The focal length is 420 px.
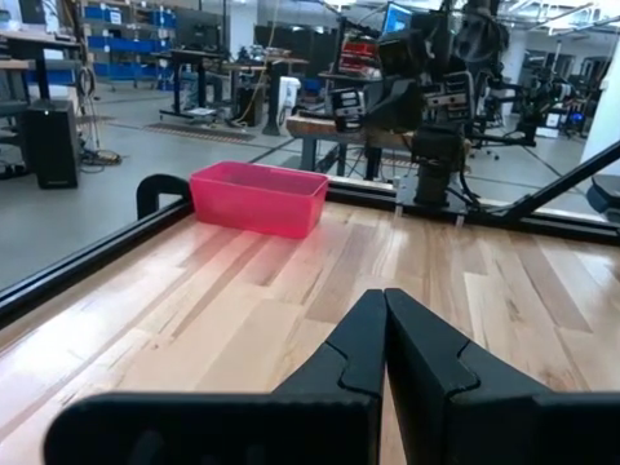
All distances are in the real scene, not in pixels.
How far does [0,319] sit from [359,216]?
0.493 meters

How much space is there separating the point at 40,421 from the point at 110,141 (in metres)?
4.975

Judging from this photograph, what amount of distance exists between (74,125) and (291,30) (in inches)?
100.69

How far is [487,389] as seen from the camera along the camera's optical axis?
0.183 feet

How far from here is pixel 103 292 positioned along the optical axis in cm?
44.0

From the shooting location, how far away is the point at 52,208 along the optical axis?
300.4 centimetres

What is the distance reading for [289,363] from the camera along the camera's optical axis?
356 mm

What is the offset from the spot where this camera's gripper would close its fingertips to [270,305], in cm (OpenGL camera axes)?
(-6.0, -5.5, -32.9)

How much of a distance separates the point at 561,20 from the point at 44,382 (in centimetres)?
478.1

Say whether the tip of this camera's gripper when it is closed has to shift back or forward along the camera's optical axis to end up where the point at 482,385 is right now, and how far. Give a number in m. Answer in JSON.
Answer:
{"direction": "back", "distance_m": 0.051}

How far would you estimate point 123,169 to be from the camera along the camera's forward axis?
3.948 meters

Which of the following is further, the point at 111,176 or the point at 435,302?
the point at 111,176

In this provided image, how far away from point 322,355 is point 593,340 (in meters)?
0.461

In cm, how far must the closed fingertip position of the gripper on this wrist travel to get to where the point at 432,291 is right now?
40.3

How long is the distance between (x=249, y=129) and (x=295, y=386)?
5600 millimetres

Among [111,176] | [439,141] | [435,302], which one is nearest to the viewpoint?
[435,302]

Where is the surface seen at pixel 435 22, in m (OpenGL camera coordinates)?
(0.162, 0.269, -0.523)

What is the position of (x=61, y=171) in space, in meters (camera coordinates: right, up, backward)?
(-1.903, 0.472, -3.398)

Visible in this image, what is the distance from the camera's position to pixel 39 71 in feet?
11.724

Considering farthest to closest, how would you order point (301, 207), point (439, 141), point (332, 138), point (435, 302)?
1. point (332, 138)
2. point (439, 141)
3. point (301, 207)
4. point (435, 302)

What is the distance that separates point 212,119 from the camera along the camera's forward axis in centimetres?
554.1

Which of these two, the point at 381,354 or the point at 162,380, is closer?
the point at 381,354

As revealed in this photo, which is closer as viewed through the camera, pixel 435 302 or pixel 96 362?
pixel 96 362

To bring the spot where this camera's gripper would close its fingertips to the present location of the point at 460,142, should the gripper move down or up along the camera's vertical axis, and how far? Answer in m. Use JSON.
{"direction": "up", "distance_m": 0.169}

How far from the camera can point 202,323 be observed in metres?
0.401

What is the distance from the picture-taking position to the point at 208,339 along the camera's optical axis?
14.99 inches

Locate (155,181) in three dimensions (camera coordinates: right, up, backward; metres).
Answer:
(-0.240, 0.080, -0.681)
